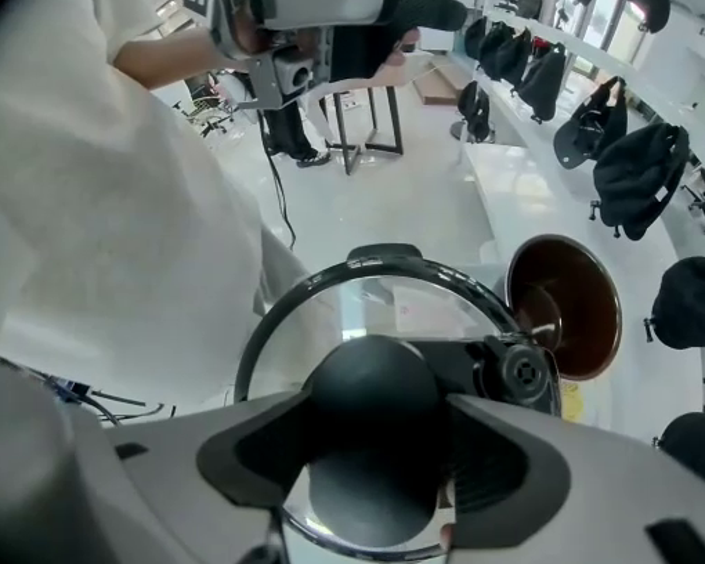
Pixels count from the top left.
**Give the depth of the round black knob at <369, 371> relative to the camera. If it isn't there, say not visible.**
9.4 cm

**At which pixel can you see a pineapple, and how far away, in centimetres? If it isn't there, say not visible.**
not visible

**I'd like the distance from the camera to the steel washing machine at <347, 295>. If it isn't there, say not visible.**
not visible

